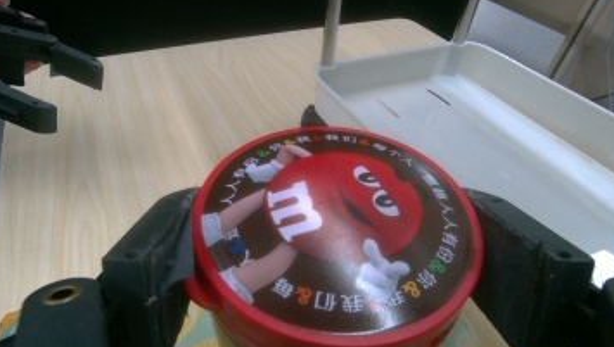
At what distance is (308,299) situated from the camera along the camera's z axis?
0.068 metres

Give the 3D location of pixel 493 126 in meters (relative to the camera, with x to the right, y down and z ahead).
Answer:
(0.178, -0.044, 0.366)

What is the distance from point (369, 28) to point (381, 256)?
0.605 metres

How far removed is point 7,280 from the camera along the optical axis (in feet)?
0.805

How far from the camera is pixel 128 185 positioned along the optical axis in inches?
12.63

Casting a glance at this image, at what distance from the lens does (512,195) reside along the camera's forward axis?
11.76 inches

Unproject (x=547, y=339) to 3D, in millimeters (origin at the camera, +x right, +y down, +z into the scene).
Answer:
(45, 31, 71)

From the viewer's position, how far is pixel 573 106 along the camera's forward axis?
34.4 centimetres

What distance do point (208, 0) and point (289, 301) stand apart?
2.793 ft

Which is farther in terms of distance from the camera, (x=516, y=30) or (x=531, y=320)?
(x=516, y=30)

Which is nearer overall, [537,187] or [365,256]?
[365,256]

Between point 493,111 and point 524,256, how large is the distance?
352 mm

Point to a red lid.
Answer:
[334, 228]

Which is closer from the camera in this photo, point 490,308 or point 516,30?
point 490,308

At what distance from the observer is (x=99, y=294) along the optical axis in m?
0.060

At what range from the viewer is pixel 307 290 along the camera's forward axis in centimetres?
6.9

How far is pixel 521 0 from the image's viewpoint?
1.572 m

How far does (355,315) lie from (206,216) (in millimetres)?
37
